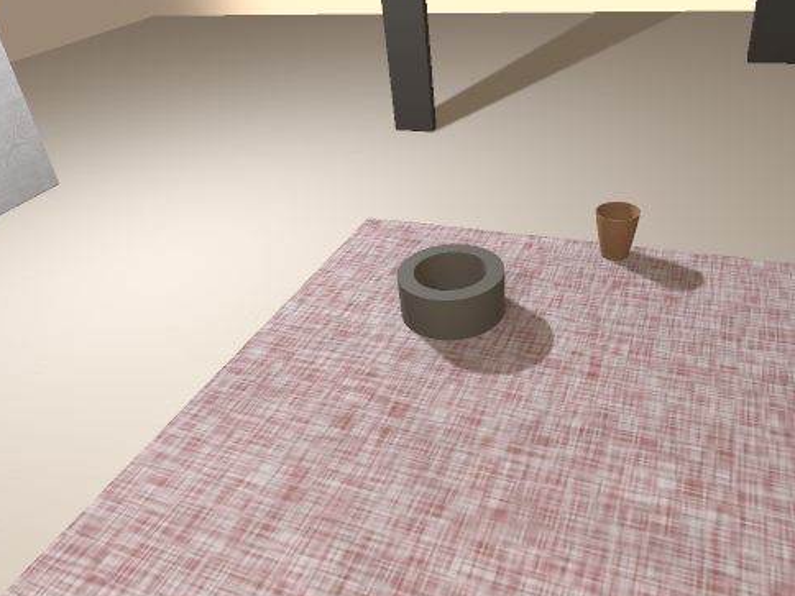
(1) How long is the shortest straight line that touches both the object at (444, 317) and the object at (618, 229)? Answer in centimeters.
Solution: 13
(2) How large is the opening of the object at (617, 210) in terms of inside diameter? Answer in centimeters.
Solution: 5
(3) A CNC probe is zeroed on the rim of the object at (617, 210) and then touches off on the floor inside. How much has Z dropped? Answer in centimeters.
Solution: 5
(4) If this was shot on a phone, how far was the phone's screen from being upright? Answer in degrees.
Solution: 33
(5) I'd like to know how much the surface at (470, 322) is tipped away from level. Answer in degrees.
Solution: 90
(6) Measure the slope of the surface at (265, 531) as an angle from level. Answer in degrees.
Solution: 0
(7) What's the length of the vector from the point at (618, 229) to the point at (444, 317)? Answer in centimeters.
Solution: 23
